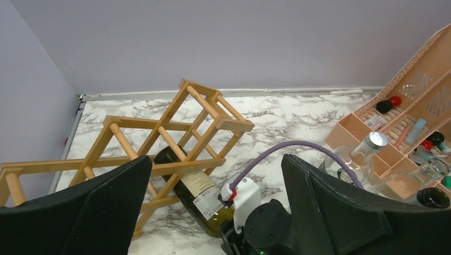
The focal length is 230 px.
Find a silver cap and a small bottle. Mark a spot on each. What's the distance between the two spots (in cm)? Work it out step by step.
Silver cap: at (376, 140), depth ≈ 39.4 cm
Small bottle: at (429, 197), depth ≈ 28.1 cm
Offset in the image plane ≈ 6.6 cm
Depth offset = 39.4 − 28.1 = 11.3 cm
Total distance = √(offset in the image plane² + depth offset²) = √(6.6² + 11.3²) = 13.1 cm
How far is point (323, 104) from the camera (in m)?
0.759
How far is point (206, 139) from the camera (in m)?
0.413
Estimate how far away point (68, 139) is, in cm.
64.9
